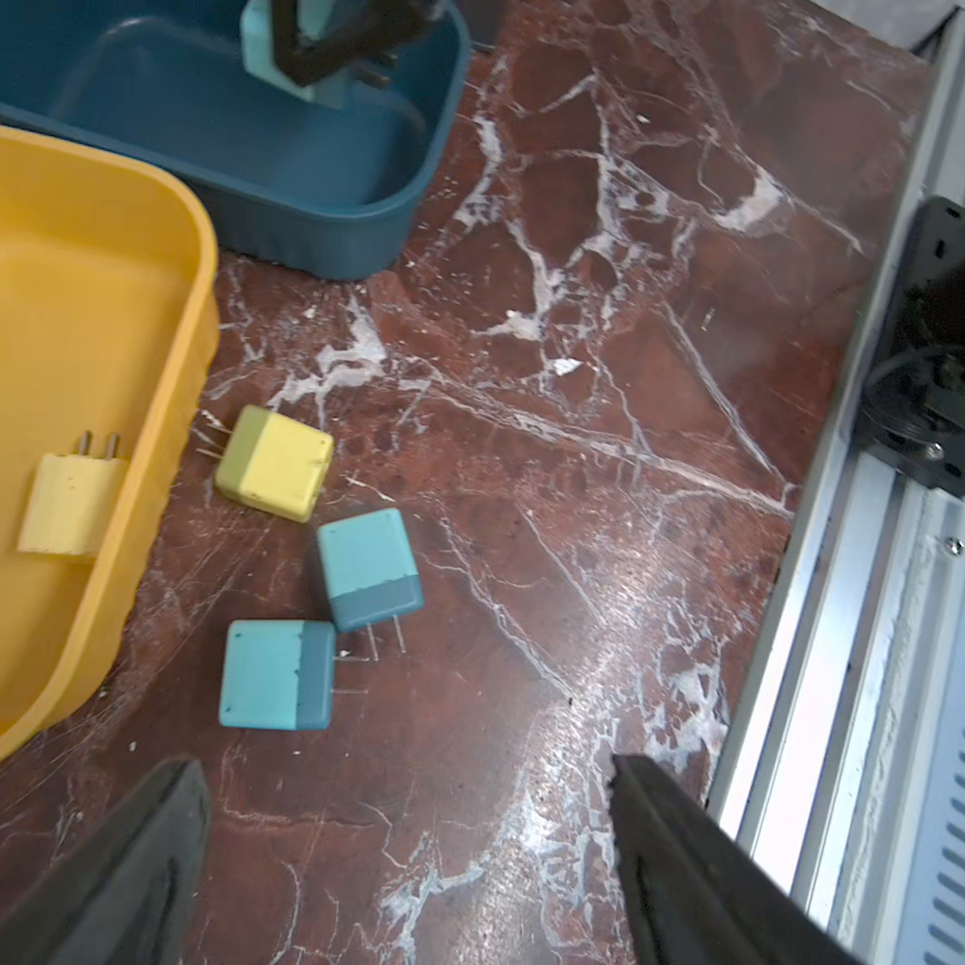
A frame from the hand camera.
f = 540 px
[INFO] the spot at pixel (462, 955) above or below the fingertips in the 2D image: Below.
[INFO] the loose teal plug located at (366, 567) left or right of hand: Left.
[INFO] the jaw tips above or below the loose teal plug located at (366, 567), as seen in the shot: Below.
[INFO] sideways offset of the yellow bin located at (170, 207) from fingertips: Left 11.0 cm.
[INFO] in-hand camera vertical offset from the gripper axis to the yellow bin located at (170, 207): Up 8.0 cm.
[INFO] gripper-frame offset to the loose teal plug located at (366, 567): Left 1.7 cm, then down 5.5 cm, then forward 13.9 cm.
